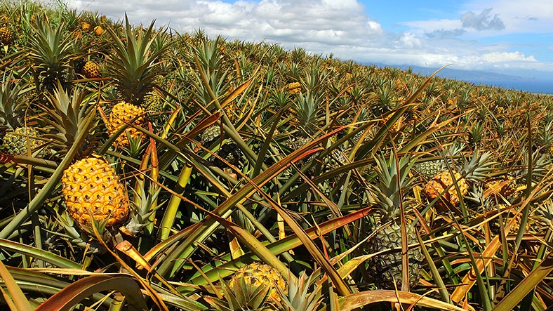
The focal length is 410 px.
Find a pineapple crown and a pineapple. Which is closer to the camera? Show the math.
Pineapple crown: pixel (135, 62), depth ≈ 117.8 cm
Pineapple: pixel (87, 168), depth ≈ 85.0 cm
Compare the depths: 85.0 < 117.8
Closer: pineapple
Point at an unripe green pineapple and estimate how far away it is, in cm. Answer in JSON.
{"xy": [393, 257], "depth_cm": 87.7}
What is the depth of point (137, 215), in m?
0.884
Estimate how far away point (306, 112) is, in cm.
135.5
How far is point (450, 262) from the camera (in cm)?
101.2
